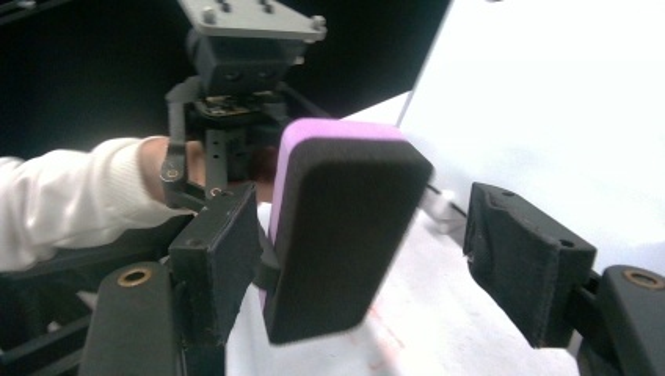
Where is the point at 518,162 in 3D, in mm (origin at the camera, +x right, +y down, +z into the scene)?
(117, -16, 213)

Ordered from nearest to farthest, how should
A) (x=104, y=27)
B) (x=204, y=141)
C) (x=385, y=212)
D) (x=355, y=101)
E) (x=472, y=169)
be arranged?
(x=385, y=212) → (x=204, y=141) → (x=472, y=169) → (x=104, y=27) → (x=355, y=101)

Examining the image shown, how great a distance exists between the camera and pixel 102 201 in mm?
263

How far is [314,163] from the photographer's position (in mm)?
115

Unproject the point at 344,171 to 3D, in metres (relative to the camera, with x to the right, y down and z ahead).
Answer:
(0.004, -0.006, 0.119)

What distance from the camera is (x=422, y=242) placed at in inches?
10.78

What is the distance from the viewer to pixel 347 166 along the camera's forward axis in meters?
0.118

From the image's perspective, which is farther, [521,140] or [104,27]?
[104,27]

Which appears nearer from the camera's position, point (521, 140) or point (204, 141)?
point (204, 141)

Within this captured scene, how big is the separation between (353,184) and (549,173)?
13.5 centimetres

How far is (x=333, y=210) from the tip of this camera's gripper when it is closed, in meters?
0.017

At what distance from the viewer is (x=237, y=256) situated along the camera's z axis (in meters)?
0.082

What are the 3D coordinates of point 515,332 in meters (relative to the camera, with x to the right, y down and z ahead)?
(0.104, 0.083, 0.192)

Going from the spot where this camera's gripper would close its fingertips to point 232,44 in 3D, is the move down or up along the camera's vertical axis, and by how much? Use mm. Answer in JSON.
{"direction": "up", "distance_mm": 77}

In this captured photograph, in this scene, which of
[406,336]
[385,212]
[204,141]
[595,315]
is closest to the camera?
[595,315]

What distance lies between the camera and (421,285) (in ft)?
0.785

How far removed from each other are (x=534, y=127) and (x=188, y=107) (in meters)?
0.203

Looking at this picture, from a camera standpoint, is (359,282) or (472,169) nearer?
(359,282)

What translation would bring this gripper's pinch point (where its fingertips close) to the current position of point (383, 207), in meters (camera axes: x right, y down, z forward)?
(0.011, 0.001, 0.019)

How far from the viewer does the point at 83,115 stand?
766 millimetres

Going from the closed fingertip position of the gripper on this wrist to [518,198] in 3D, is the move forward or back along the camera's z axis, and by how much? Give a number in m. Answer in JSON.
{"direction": "back", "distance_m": 0.025}

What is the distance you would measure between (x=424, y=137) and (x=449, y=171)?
0.052 metres

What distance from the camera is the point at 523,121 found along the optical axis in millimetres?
215

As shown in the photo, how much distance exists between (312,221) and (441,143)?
0.631 feet

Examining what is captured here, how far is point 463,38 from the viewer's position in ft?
0.952

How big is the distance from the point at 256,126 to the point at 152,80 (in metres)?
0.721

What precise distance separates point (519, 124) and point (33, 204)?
0.372 m
